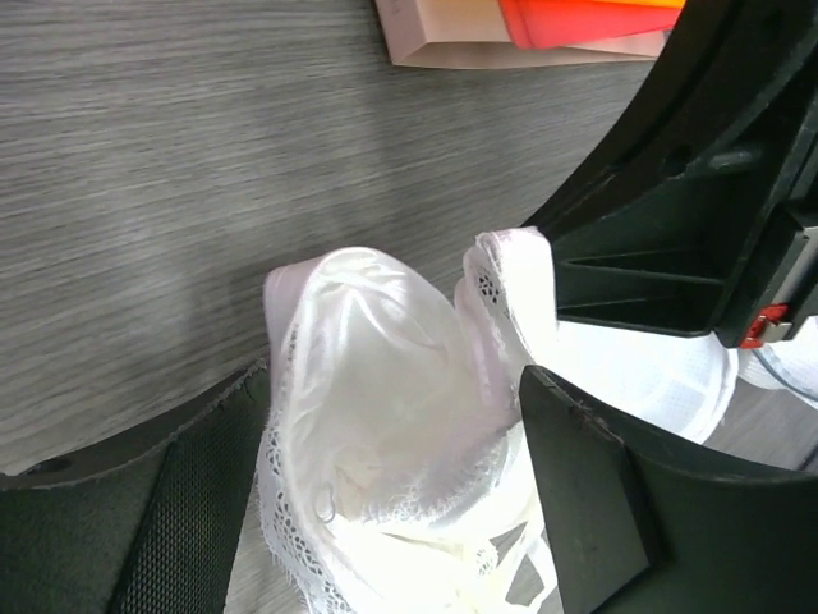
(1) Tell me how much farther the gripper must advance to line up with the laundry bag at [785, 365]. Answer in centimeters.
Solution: Approx. 10.0 centimetres
